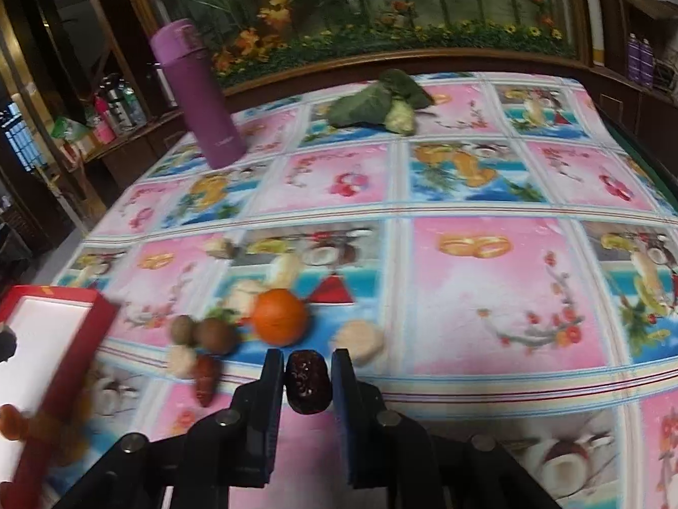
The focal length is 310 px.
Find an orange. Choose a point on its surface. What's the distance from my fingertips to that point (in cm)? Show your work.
Where the fingertips would meet: at (307, 367), depth ≈ 12.9 cm
Orange: at (278, 319), depth ≈ 16.8 cm
Ahead = object depth − fingertip depth = 16.8 − 12.9 = 3.9 cm
Right of the fingertips ≈ -1.5 cm
Down from the fingertips ≈ -1.6 cm
Straight-line distance = √(ahead² + right² + down²) = √(3.9² + (-1.5)² + (-1.6)²) = 4.5 cm
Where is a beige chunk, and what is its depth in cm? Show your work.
Position in the image: (363, 340)
Opposite edges: (340, 328), (377, 353)
Apparent span = √((377 − 340)² + (353 − 328)²) = 45 px
True span ≈ 2.4 cm
Depth = focal length × true span ÷ apparent span = 310 × 2.4 ÷ 45 = 16.5 cm
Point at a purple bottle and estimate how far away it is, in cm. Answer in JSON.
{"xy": [177, 46], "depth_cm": 28.1}
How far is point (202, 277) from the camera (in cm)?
25.5
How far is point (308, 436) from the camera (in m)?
0.143
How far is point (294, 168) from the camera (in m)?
0.345
